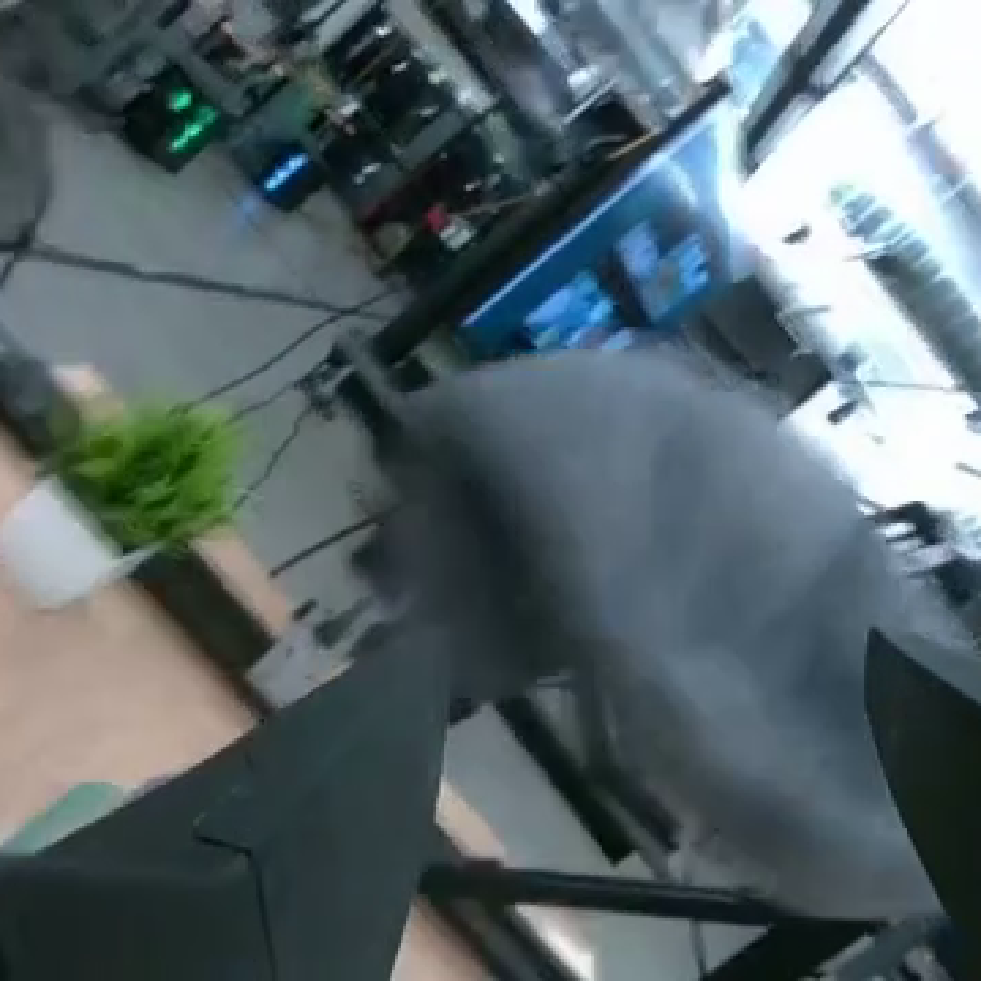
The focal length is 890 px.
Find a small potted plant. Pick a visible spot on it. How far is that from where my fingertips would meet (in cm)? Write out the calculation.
Where the fingertips would meet: pixel (647, 654), depth: about 11.0 cm
Small potted plant: pixel (132, 500), depth: about 52.1 cm
Forward = object depth - fingertip depth = 52.1 - 11.0 = 41.1 cm
Right of the fingertips: about -26.7 cm
Down from the fingertips: about -1.9 cm
Distance = sqrt(forward^2 + right^2 + down^2) = sqrt(41.1^2 + (-26.7)^2 + (-1.9)^2) = 49.0 cm
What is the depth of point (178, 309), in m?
3.696
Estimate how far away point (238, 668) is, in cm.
66.3
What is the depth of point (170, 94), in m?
4.758
